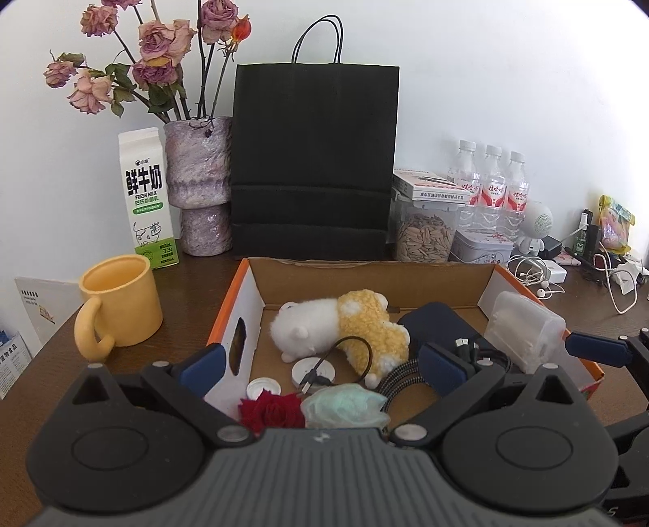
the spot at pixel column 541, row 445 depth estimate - 44mm
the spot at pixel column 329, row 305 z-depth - 298mm
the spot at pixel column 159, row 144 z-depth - 396mm
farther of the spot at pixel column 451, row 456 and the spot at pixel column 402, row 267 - the spot at pixel column 402, row 267
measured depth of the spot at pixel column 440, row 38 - 423mm
